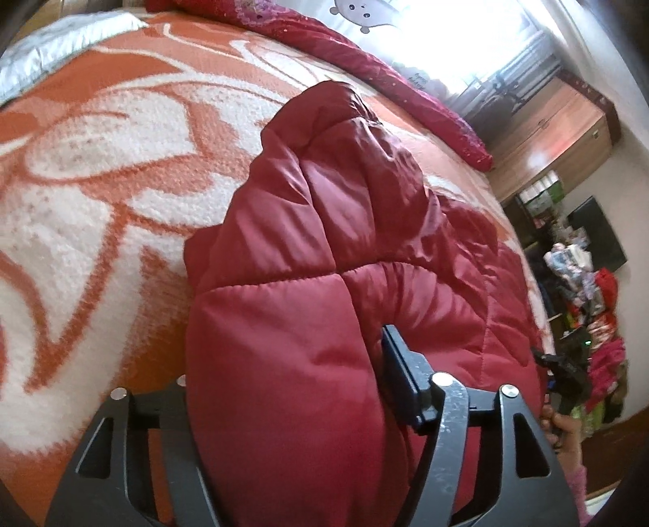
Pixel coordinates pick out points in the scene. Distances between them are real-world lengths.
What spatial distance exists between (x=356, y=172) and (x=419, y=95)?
978 millimetres

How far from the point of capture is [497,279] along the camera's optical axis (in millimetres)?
194

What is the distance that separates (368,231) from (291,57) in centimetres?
67.4

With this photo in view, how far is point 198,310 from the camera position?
0.070 m

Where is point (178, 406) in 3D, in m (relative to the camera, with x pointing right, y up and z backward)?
(-0.042, -0.044, -0.061)

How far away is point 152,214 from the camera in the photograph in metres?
0.153

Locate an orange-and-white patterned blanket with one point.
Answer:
(102, 170)

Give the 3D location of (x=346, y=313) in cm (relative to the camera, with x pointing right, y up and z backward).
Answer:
(1.2, -1.7, -8.7)

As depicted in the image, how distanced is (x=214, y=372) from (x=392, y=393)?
67 millimetres

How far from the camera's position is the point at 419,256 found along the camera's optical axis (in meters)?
0.149

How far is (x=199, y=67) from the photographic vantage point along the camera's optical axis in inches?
11.13

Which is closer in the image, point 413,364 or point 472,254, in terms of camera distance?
point 413,364

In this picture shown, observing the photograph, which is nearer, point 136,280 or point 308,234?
point 308,234

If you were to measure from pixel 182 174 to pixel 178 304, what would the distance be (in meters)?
0.119

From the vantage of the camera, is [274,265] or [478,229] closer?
[274,265]

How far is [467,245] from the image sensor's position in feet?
0.658

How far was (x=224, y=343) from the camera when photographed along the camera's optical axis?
0.064m

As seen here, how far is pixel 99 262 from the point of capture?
0.381ft
